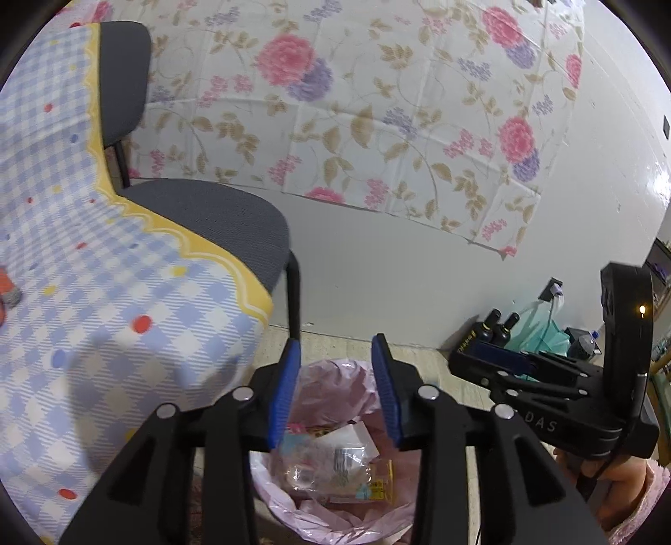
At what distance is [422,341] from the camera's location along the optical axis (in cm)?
78.3

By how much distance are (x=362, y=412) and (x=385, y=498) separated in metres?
0.163

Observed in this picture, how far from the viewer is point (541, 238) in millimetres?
535

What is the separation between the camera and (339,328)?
74.4 cm

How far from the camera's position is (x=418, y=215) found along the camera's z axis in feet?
1.721

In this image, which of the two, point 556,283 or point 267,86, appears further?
point 556,283

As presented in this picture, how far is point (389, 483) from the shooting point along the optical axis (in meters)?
0.303

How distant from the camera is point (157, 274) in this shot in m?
0.168

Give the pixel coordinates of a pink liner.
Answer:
(336, 520)

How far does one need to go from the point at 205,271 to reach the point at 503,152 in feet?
1.917

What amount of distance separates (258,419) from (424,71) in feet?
1.775

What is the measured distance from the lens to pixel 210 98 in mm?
367

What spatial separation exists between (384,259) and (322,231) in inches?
6.25

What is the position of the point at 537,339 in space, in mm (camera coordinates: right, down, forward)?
(692, 194, 671)

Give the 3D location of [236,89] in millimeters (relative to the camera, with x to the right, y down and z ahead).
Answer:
(-186, -367, 361)

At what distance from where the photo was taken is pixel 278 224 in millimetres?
277

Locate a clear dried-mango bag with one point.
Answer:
[323, 470]

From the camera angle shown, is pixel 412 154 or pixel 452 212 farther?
pixel 452 212

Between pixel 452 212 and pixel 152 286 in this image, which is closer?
pixel 152 286
